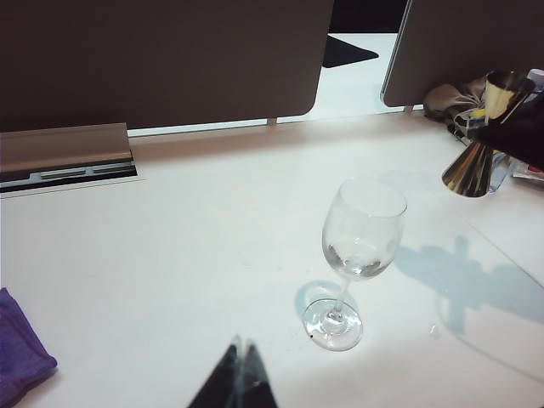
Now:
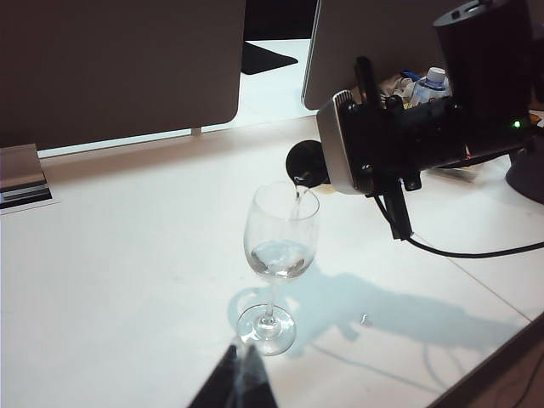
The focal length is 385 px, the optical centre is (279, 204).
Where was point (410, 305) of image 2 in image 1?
[485, 321]
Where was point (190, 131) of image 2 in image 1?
[266, 121]
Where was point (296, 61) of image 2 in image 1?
[376, 56]
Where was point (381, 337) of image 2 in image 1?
[451, 350]
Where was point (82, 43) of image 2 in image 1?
[177, 31]
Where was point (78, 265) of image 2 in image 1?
[159, 240]
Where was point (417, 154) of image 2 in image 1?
moved
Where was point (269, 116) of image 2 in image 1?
[345, 110]
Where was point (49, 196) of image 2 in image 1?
[134, 173]
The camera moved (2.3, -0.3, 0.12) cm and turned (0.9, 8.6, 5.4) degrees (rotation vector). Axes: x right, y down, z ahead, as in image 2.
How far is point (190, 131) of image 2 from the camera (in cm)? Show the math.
Match in image 1: (266, 121)
Lens distortion: small
With the camera's turn undone = (266, 121) rotated by (-0.9, -8.6, -5.4) degrees = (200, 130)
Shift in x = 200 − 190 = 10 px
Pixels from centre = 200 − 279 = -79 px
Depth = (focal length × move right − pixels from centre × move ahead) ÷ shift = (385 × 2.3 − (-79) × 0.12) ÷ 10 = (885.5 − (-9.48)) ÷ 10 = 894.98 ÷ 10 = 89.5 cm
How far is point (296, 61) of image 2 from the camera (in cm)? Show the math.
Match in image 1: (376, 56)
Lens distortion: small
With the camera's turn undone = (376, 56) rotated by (-0.9, -8.6, -5.4) degrees = (303, 61)
Shift in x = 303 − 296 = 7 px, too small to triangulate
Estimated depth ≈ 148.8 cm
